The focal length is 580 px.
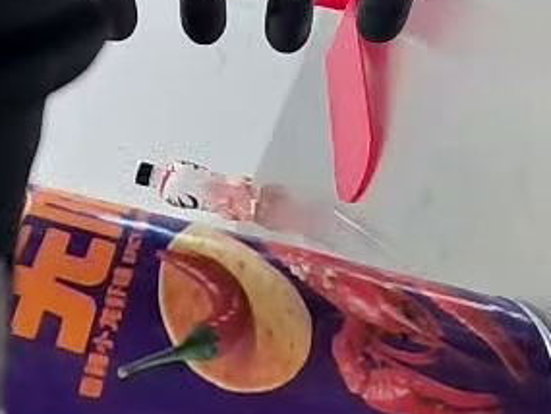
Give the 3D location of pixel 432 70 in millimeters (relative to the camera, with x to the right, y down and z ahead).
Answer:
(79, -70, 306)

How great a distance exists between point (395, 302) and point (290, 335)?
3.3 centimetres

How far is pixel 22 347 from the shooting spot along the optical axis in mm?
130

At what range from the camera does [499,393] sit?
0.16 m

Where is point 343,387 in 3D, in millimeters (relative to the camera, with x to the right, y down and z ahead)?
(15, 41, 146)

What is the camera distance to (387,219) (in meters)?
0.32

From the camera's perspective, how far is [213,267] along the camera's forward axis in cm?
14.7

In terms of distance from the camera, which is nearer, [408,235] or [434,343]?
[434,343]

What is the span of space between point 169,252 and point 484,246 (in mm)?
135

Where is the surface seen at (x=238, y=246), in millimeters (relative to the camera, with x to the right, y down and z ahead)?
(-10, 10, 156)

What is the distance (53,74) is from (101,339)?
0.305 ft

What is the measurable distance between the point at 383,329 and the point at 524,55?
136 mm

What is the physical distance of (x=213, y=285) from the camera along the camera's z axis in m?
0.14

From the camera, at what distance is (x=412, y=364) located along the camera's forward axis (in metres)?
0.15

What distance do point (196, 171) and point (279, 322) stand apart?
0.50 meters

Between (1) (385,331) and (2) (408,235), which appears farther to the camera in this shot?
(2) (408,235)

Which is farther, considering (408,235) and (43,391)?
(408,235)

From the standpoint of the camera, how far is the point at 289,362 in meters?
0.14

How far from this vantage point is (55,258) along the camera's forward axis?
0.14 meters

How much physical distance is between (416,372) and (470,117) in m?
0.14

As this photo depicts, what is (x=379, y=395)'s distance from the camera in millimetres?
149
